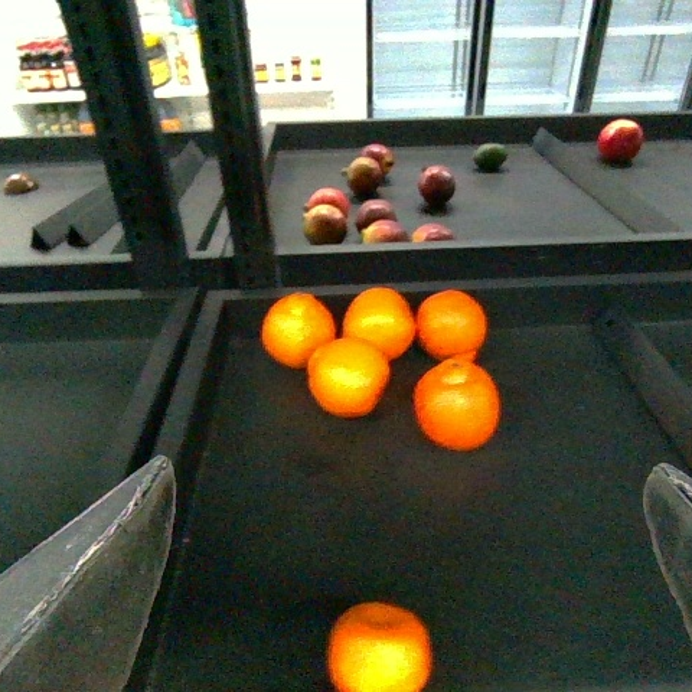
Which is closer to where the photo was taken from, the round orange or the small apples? the round orange
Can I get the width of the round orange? About 3.8 in, judging by the image.
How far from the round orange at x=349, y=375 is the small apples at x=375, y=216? Around 20.2 in, point to point.
